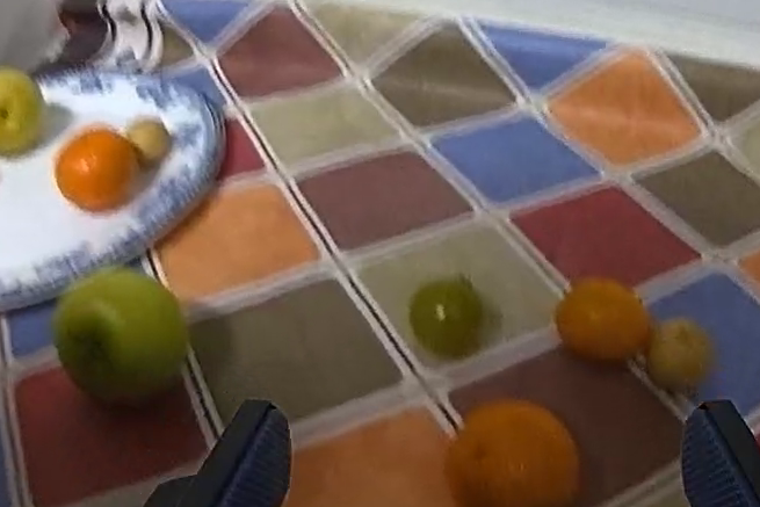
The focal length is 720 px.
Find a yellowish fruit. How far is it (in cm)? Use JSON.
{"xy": [679, 357], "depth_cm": 24.4}
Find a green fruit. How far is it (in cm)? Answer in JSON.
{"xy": [117, 326], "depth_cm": 21.1}
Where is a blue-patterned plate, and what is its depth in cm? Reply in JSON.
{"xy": [21, 241], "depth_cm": 29.0}
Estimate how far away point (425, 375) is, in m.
0.257
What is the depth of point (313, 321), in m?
0.274
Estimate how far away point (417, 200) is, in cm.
34.0
